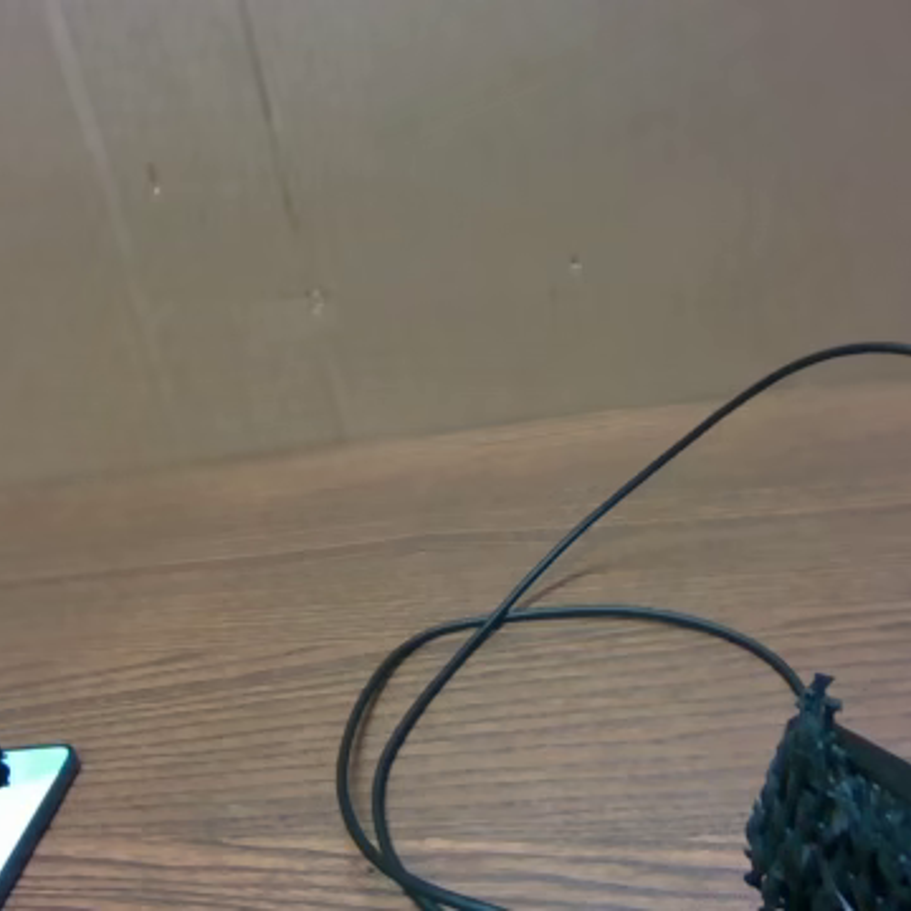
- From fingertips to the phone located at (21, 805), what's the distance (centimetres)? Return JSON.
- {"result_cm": 32.9}
